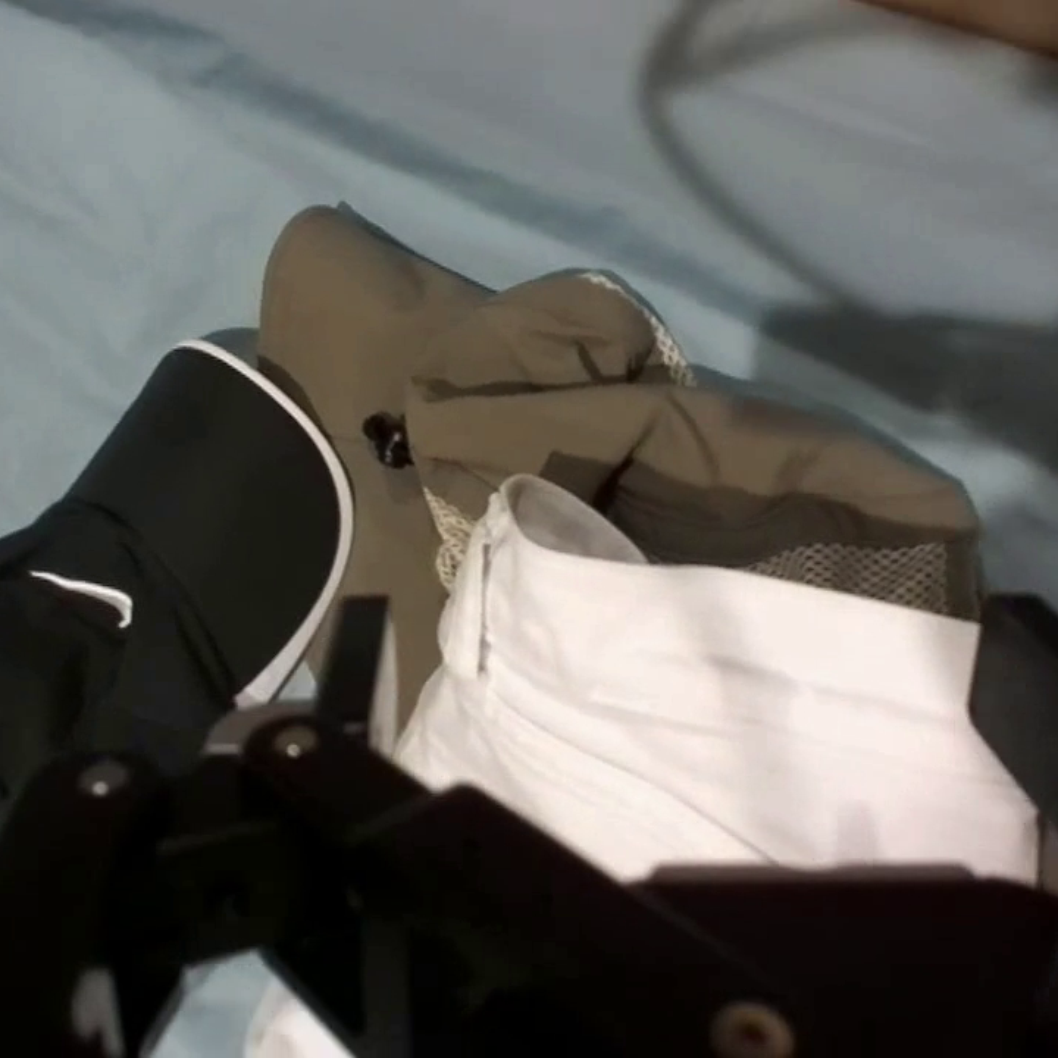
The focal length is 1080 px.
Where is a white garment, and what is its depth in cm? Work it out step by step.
Pixel: (710, 714)
Endpoints: (440, 632), (1037, 830)
Apparent span = √((1037 − 440)² + (830 − 632)²) = 629 px
Real span ≈ 15.8 cm
Distance from the camera = focal length × real span ÷ apparent span = 1080 × 15.8 ÷ 629 = 27.1 cm
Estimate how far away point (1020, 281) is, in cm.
30.4
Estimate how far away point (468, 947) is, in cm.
8.5
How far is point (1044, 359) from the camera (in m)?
0.304
